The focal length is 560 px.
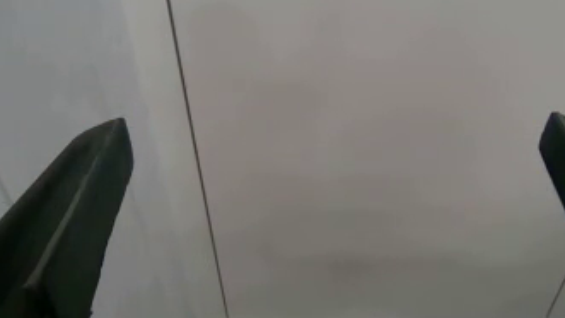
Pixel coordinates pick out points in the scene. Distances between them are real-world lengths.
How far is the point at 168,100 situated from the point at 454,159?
0.252 m

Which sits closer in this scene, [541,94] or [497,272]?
[541,94]

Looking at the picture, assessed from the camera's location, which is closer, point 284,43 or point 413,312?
point 284,43

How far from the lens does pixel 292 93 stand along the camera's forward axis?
17.36 inches

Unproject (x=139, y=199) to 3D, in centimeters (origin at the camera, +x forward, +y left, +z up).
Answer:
(44.1, 11.2, -3.2)

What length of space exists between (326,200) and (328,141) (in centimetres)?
7.3

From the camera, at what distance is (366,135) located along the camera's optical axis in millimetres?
469

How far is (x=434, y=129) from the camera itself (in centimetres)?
46.3

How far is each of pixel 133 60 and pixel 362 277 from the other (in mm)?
343

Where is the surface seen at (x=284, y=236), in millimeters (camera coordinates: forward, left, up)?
(561, -3, -79)

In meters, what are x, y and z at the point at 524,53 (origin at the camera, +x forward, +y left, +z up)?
(0.413, -0.185, 0.080)

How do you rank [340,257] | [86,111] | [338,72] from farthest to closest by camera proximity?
[340,257] → [338,72] → [86,111]

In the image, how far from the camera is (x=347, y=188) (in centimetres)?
51.2

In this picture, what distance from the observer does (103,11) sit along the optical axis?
346 mm

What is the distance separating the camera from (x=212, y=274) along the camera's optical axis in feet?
1.983

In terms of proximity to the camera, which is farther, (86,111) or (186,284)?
(186,284)

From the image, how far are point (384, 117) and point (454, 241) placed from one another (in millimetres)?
182

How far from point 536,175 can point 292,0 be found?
10.97 inches

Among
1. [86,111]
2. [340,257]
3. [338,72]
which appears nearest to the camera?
[86,111]

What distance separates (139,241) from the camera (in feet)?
1.423

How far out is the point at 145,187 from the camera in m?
0.460

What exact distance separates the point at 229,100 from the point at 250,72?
0.103 ft

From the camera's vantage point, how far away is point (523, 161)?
1.585 feet
